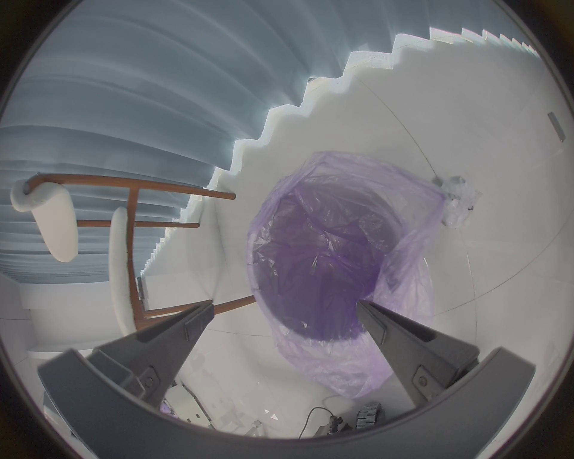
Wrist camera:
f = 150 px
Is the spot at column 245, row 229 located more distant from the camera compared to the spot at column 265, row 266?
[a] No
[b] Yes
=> b
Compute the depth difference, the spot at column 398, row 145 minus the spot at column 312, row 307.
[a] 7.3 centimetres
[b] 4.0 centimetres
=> a
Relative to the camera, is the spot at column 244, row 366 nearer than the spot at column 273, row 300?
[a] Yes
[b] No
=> b
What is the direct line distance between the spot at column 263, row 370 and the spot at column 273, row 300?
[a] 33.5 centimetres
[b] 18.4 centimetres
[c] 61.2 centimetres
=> c
